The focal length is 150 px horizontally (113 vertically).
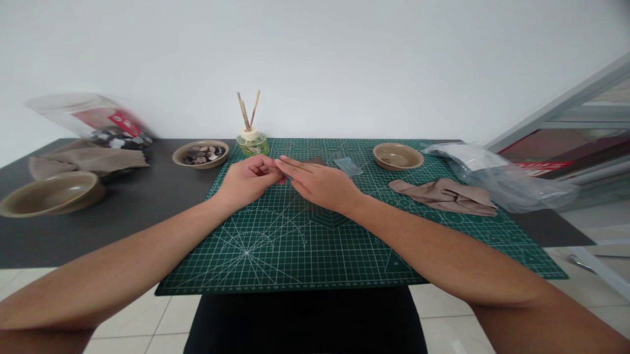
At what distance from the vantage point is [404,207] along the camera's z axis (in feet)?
0.996

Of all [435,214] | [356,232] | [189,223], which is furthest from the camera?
[435,214]

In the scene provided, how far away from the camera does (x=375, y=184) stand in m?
0.345

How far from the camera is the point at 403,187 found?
33.4cm

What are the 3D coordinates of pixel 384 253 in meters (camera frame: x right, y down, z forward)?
(0.115, 0.160, 0.244)

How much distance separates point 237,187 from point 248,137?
0.193m

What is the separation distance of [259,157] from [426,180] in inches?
14.62

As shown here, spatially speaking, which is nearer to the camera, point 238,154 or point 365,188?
point 365,188

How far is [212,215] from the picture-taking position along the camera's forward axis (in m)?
0.224

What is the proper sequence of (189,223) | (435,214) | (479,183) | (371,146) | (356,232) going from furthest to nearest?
(371,146)
(479,183)
(435,214)
(356,232)
(189,223)

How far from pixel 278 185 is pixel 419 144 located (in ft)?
1.467

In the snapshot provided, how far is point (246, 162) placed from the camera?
241mm

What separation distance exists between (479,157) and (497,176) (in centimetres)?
6.7

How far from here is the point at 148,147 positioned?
0.422m

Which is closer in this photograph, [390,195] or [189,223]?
[189,223]

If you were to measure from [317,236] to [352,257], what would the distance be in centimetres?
6.6

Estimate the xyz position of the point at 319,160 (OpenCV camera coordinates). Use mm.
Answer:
(18, -59, 393)

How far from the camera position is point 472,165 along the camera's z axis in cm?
34.0

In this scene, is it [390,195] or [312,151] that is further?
[312,151]

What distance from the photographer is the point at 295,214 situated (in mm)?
288

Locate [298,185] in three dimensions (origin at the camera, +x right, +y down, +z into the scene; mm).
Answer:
(-20, 16, 232)

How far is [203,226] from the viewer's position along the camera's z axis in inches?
8.64

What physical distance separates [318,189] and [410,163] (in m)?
0.291
